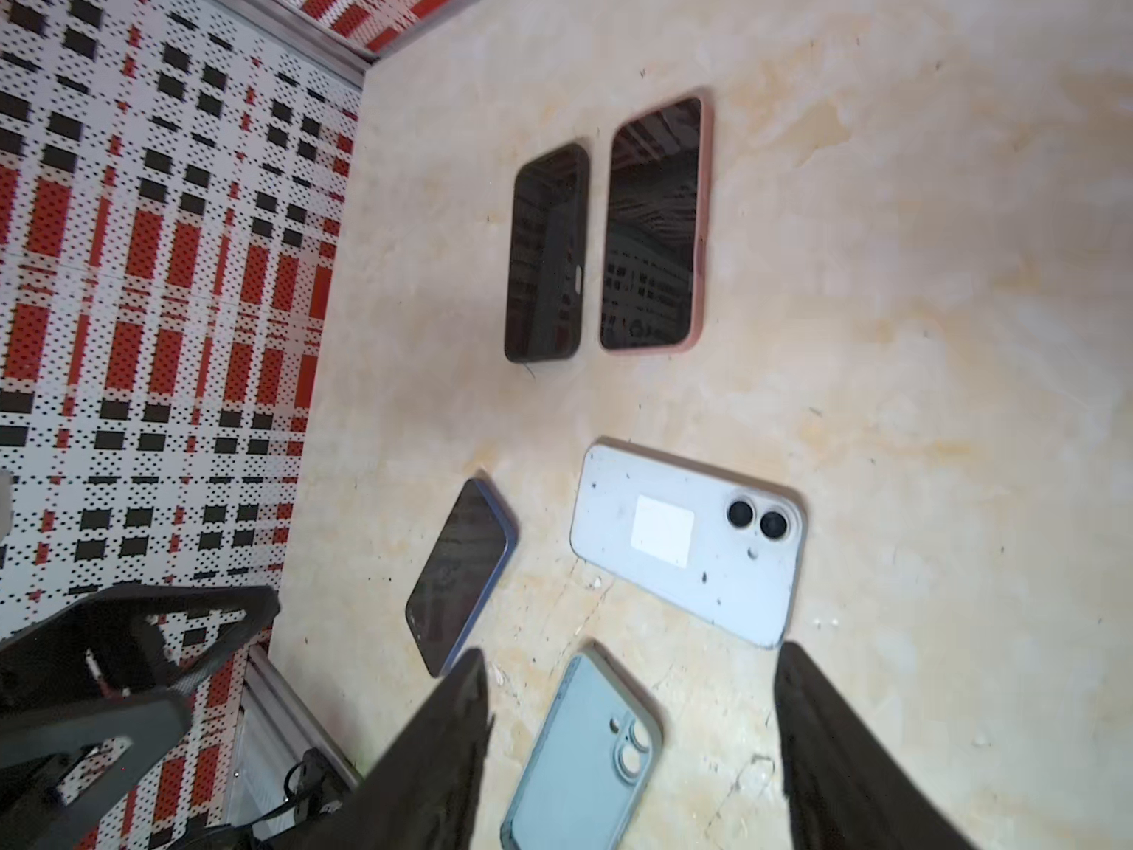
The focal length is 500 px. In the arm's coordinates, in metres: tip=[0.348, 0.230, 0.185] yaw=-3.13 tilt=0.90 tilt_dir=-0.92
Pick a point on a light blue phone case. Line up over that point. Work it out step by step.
Light blue phone case: at (574, 802)
Where the gripper would land: (845, 580)
Offset right in the image ~ -0.174 m
Offset up in the image ~ -0.136 m
Image right, in the arm's axes = (cos(yaw), sin(yaw)) = (cos(-3.13), sin(-3.13)) = (-1.000, -0.012)
Image up, in the arm's axes = (-sin(yaw), cos(yaw)) = (0.012, -1.000)
Move = offset right * image right + offset up * image up = -0.174 * (-1.000, -0.012) + (-0.136) * (0.012, -1.000) = (0.172, 0.138) m
Target = tip + move = (0.348, 0.230) + (0.172, 0.138) = (0.520, 0.368) m
Distance to move = sqrt(0.172**2 + 0.138**2) = 0.221 m
Already lined up (within 0.02 m)? 0.221 >= 0.02, so no
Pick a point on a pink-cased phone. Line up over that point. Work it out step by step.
Pink-cased phone: at (697, 95)
Where the gripper would land: (845, 580)
Offset right in the image ~ -0.060 m
Offset up in the image ~ 0.271 m
Image right, in the arm's axes = (cos(yaw), sin(yaw)) = (cos(-3.13), sin(-3.13)) = (-1.000, -0.012)
Image up, in the arm's axes = (-sin(yaw), cos(yaw)) = (0.012, -1.000)
Move = offset right * image right + offset up * image up = -0.060 * (-1.000, -0.012) + 0.271 * (0.012, -1.000) = (0.063, -0.270) m
Target = tip + move = (0.348, 0.230) + (0.063, -0.270) = (0.411, -0.040) m
Distance to move = sqrt(0.063**2 + (-0.270)**2) = 0.277 m
Already lined up (within 0.02 m)? 0.277 >= 0.02, so no
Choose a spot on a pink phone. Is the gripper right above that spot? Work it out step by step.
Pink phone: at (657, 206)
Where the gripper would land: (845, 580)
Offset right in the image ~ -0.088 m
Offset up in the image ~ 0.204 m
Image right, in the arm's axes = (cos(yaw), sin(yaw)) = (cos(-3.13), sin(-3.13)) = (-1.000, -0.012)
Image up, in the arm's axes = (-sin(yaw), cos(yaw)) = (0.012, -1.000)
Move = offset right * image right + offset up * image up = -0.088 * (-1.000, -0.012) + 0.204 * (0.012, -1.000) = (0.090, -0.203) m
Target = tip + move = (0.348, 0.230) + (0.090, -0.203) = (0.438, 0.027) m
Distance to move = sqrt(0.090**2 + (-0.203)**2) = 0.222 m
Lined up (within 0.02 m)? 0.222 >= 0.02, so no
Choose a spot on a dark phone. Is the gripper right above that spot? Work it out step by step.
Dark phone: at (544, 254)
Where the gripper would land: (845, 580)
Offset right in the image ~ -0.189 m
Offset up in the image ~ 0.205 m
Image right, in the arm's axes = (cos(yaw), sin(yaw)) = (cos(-3.13), sin(-3.13)) = (-1.000, -0.012)
Image up, in the arm's axes = (-sin(yaw), cos(yaw)) = (0.012, -1.000)
Move = offset right * image right + offset up * image up = -0.189 * (-1.000, -0.012) + 0.205 * (0.012, -1.000) = (0.191, -0.203) m
Target = tip + move = (0.348, 0.230) + (0.191, -0.203) = (0.539, 0.027) m
Distance to move = sqrt(0.191**2 + (-0.203)**2) = 0.279 m
Lined up (within 0.02 m)? 0.279 >= 0.02, so no
